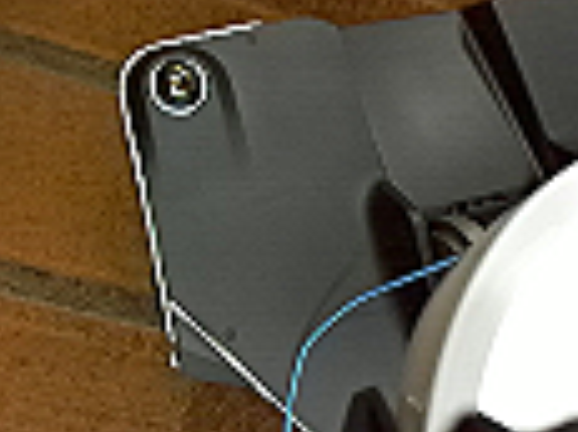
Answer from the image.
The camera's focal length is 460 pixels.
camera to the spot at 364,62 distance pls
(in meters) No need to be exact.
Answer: Estimated at 0.50m.
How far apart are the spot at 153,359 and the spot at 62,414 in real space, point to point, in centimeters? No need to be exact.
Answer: Best guess: 14cm.
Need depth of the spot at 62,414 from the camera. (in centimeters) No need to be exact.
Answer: The camera is 66cm from the spot at 62,414.
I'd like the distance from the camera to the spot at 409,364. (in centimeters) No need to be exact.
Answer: 13cm, roughly.
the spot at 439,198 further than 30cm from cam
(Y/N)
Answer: Y.
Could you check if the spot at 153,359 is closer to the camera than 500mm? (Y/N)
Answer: N.
